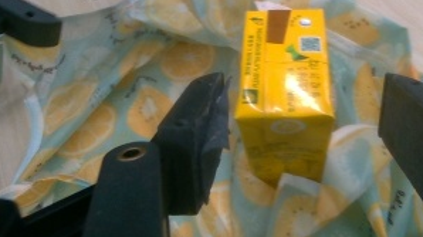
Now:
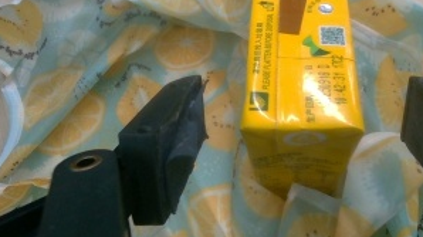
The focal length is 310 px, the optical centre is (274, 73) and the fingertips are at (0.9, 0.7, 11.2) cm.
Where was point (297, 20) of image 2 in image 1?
[282, 32]
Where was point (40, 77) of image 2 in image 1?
[58, 89]
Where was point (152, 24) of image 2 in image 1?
[158, 41]
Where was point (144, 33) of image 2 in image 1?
[151, 49]
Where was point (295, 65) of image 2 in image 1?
[280, 67]
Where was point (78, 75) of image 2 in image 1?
[93, 87]
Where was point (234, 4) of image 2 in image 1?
[232, 22]
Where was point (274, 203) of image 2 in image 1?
[267, 192]
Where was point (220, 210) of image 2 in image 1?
[221, 204]
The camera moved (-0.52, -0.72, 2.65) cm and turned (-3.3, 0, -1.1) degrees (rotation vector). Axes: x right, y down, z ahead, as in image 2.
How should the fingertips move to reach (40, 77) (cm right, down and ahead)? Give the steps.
Same point in image 1: (58, 89)
Lens distortion: small
With the camera's turn undone = (58, 89) rotated by (3.3, 0, 1.1) degrees = (58, 67)
Shift in x = 58 − 40 = 18 px
Pixels from centre = 58 − 274 = -216 px
Depth = (focal length × move right − pixels from centre × move ahead) ÷ shift = (310 × (-0.52) − (-216) × 2.65) ÷ 18 = (-161.2 − (-572.4)) ÷ 18 = 411.2 ÷ 18 = 22.8 cm
Right of the camera ≈ -17.4 cm
Down from the camera ≈ 0.3 cm
From the fingertips = (right, down, depth) − fingertips = (-17.4, 0.3, 22.8) − (0.9, 0.7, 11.2) = (-18.3, -0.4, 11.6) cm
Between the fingers? no
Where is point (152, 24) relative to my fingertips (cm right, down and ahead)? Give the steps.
Same point in image 1: (158, 41)
Lens distortion: small
With the camera's turn undone = (158, 41) rotated by (3.3, 0, 1.1) degrees = (158, 21)
Shift in x = 158 − 152 = 6 px, too small to triangulate
Depth ≈ 23.6 cm
Right of the camera = (x − centre x) × depth ÷ focal length = (152 − 274) × 23.6 ÷ 310 = -9.3 cm
Down from the camera = (y − centre y) × depth ÷ focal length = (24 − 73) × 23.6 ÷ 310 = -3.7 cm
From the fingertips = (right, down, depth) − fingertips = (-9.3, -3.7, 23.6) − (0.9, 0.7, 11.2) = (-10.2, -4.4, 12.4) cm
Between the fingers? no
